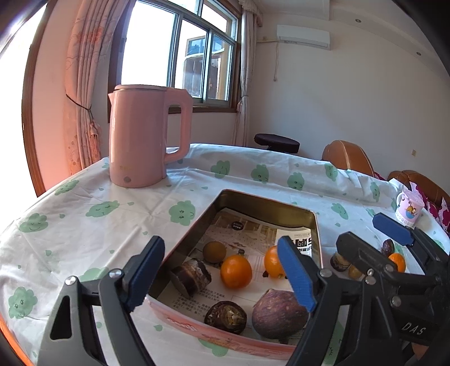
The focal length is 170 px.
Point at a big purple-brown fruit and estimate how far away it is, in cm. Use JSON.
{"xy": [278, 314], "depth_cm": 9.8}
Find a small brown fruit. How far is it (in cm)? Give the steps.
Location: (214, 251)
Endpoints: (202, 252), (226, 252)
Span in pixels = 226 - 202 = 24 px
Physical span ~ 2.8 cm
Depth = focal length * physical span / span in pixels = 170 * 2.8 / 24 = 19.8 cm
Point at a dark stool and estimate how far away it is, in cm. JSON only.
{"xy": [277, 141], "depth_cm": 193.9}
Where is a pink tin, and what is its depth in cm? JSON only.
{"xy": [267, 203], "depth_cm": 25.5}
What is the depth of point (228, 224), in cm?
26.2
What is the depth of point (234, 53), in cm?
176.3
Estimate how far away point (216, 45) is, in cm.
152.5
